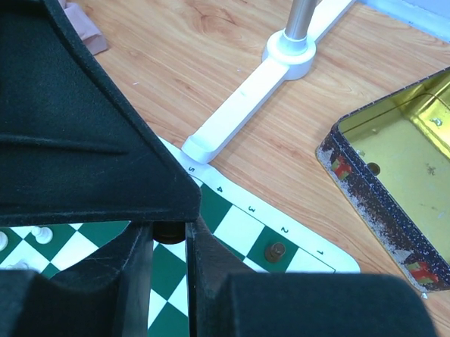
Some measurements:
how far ahead of the gripper tips is the board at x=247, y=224 along its axis

Roughly 3.4 in ahead of the tips.

how much do we shift the wrist sideways to center the fingers on the board

About 2.7 in to the right, I think.

